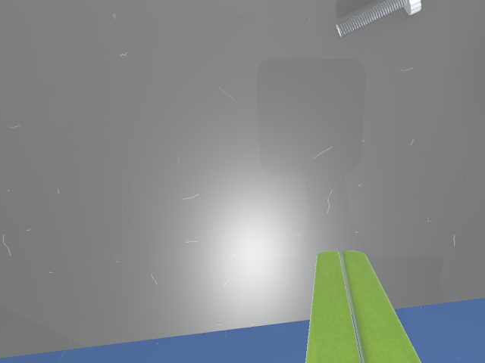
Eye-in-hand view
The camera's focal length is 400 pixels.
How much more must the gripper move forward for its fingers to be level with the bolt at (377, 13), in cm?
10.3 cm

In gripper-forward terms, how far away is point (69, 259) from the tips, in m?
0.114 m

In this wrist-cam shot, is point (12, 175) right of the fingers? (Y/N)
N

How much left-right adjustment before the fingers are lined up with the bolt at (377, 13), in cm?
right by 2.6 cm

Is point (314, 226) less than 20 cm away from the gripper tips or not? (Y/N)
Y

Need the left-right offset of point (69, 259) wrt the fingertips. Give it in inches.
left by 5.8 in

